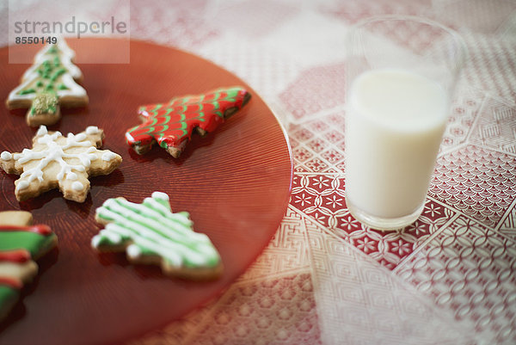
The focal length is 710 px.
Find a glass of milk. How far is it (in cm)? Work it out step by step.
Pixel: (396, 113)
Opposite edges: (381, 229), (410, 17)
Span in the image = √((410 - 381)² + (229 - 17)²) = 214 px
Real span ≈ 11.7 cm
Depth = focal length · real span / span in the image = 710 · 11.7 / 214 = 38.8 cm
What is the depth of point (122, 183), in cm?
41.8
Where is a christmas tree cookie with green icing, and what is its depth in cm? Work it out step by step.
Pixel: (156, 237)
Opposite edges: (96, 211), (222, 266)
Span in the image = √((222 - 96)² + (266 - 211)²) = 137 px
Real span ≈ 7.2 cm
Depth = focal length · real span / span in the image = 710 · 7.2 / 137 = 37.3 cm
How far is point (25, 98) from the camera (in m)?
0.462
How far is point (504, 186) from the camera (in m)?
0.441
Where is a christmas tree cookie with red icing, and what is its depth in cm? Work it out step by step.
Pixel: (184, 119)
Opposite edges: (127, 141), (249, 94)
Span in the image = √((249 - 127)² + (141 - 94)²) = 131 px
Real span ≈ 8.3 cm
Depth = focal length · real span / span in the image = 710 · 8.3 / 131 = 45.0 cm
